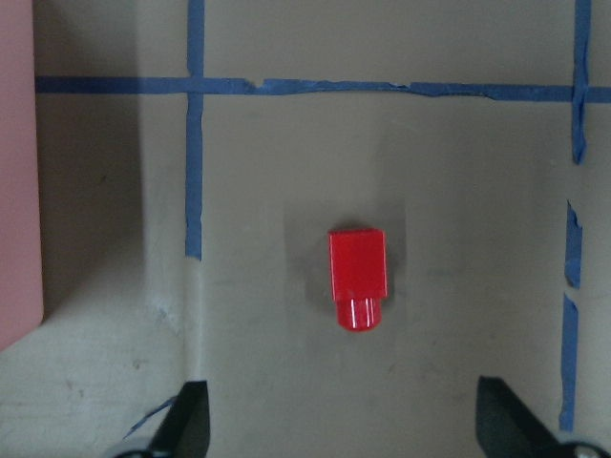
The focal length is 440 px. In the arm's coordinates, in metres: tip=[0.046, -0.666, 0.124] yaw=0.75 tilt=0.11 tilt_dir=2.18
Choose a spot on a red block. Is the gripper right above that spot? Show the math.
Red block: pixel (357, 252)
Spot straight below the gripper: (324, 321)
Error right in the picture ≈ 0.018 m
Error up in the picture ≈ 0.045 m
Picture right, in the arm's axes = (cos(yaw), sin(yaw)) = (cos(0.75), sin(0.75)) = (0.732, 0.682)
Picture up, in the arm's axes = (-sin(yaw), cos(yaw)) = (-0.682, 0.732)
Move = error right × picture right + error up × picture up = 0.018 × (0.732, 0.682) + 0.045 × (-0.682, 0.732) = (-0.018, 0.045) m
New position = tip + move = (0.046, -0.666) + (-0.018, 0.045) = (0.028, -0.621) m
Length of the move = √((-0.018)² + 0.045²) = 0.048 m
Lined up (within 0.02 m)? 0.048 ≥ 0.02, so no
